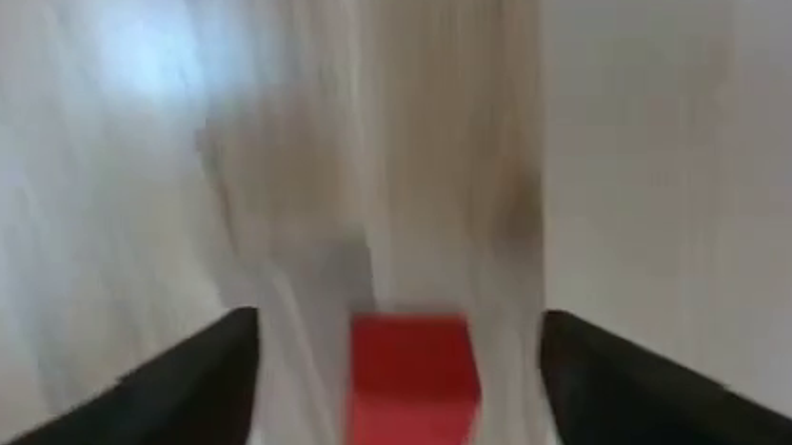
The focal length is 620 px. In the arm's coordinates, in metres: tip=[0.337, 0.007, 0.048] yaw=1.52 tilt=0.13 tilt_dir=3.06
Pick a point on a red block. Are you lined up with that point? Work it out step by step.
Red block: pixel (404, 396)
Where the gripper would land: (387, 266)
Gap right in the picture ~ 0.002 m
Gap up in the picture ~ -0.019 m
Picture right, in the arm's axes = (cos(yaw), sin(yaw)) = (cos(1.52), sin(1.52)) = (0.051, 0.999)
Picture up, in the arm's axes = (-sin(yaw), cos(yaw)) = (-0.999, 0.051)
Move = gap right * picture right + gap up * picture up = 0.002 * (0.051, 0.999) + (-0.019) * (-0.999, 0.051) = (0.019, 0.001) m
Goal = tip + move = (0.337, 0.007) + (0.019, 0.001) = (0.356, 0.008) m
Length of the move = sqrt(0.019**2 + 0.001**2) = 0.019 m
Lined up (within 0.02 m)? 0.019 < 0.02, so yes
